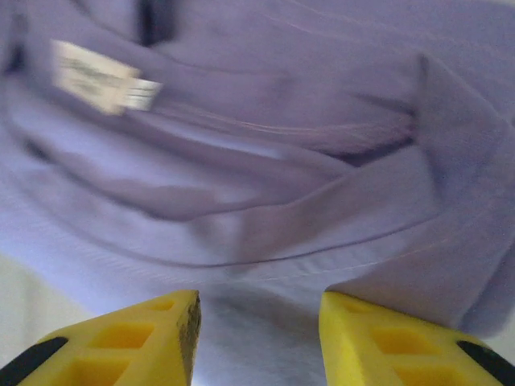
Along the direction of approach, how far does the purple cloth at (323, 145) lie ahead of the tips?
0.8 inches along the approach axis.

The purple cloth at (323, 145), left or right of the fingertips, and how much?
My estimate is 0.7 inches to the right.

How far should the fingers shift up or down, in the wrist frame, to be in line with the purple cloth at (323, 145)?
The purple cloth at (323, 145) is 1.7 inches up.

